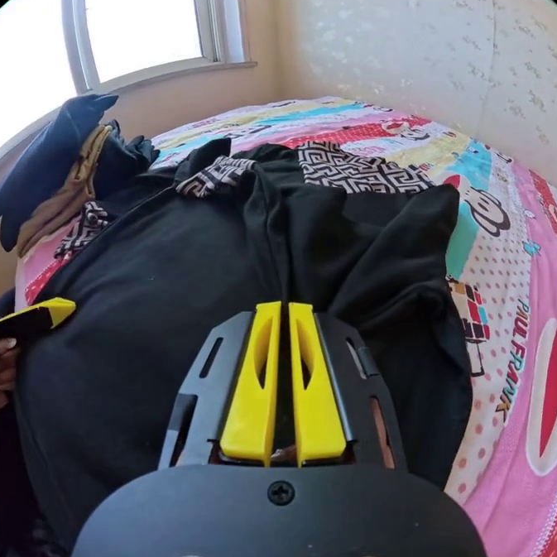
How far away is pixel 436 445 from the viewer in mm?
101

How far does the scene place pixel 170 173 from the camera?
14.90 inches

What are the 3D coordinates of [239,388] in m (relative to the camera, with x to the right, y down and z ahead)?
(-0.013, 0.036, 0.071)

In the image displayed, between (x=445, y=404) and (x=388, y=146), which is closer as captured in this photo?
(x=445, y=404)

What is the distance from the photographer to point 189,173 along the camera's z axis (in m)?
0.339

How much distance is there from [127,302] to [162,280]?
0.128 ft

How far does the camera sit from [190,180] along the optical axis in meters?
0.322

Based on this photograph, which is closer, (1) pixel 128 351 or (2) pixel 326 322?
(2) pixel 326 322

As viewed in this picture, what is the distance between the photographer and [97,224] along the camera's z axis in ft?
0.921

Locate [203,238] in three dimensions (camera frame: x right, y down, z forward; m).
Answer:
(-0.081, -0.044, 0.244)

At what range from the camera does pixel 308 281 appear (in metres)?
0.171

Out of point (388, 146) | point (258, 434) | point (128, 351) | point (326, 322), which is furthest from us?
point (388, 146)

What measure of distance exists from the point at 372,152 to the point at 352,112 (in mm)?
611

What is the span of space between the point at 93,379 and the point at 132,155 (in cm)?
42.0

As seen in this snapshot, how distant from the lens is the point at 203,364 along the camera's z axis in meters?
0.080

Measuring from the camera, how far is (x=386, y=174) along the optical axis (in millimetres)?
326

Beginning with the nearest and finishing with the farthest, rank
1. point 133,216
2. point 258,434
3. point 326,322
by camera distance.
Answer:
point 258,434, point 326,322, point 133,216

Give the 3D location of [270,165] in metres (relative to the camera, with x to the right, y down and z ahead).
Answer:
(-0.013, -0.184, 0.361)

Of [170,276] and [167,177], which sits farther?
[167,177]

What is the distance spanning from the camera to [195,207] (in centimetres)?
29.7

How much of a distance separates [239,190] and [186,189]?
9.5 cm

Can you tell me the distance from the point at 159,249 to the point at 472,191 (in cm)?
52.8

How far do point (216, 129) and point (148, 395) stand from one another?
81.7cm
